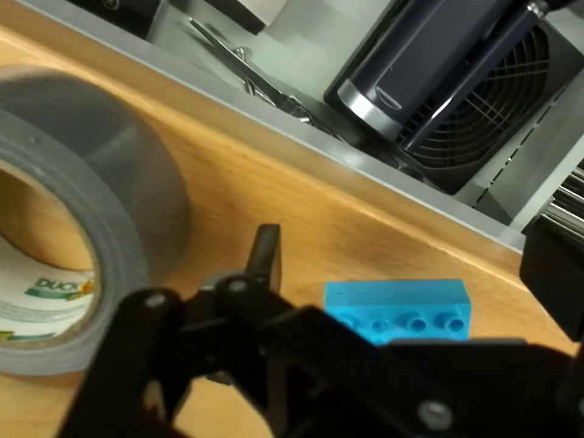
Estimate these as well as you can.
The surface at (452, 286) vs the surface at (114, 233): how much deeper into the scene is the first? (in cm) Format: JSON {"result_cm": 3.8}
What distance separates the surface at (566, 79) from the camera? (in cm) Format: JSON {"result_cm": 28.7}
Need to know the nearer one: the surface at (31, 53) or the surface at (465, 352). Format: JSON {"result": "surface at (465, 352)"}
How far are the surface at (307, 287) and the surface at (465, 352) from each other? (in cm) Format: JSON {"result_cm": 13.7}
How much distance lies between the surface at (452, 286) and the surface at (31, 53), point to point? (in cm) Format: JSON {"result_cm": 20.4}
